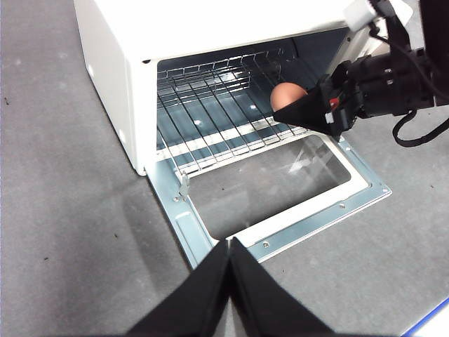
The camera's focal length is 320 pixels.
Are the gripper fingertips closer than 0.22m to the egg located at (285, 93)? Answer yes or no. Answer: No
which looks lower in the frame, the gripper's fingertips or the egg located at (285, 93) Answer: The gripper's fingertips
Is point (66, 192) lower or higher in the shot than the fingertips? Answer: Higher
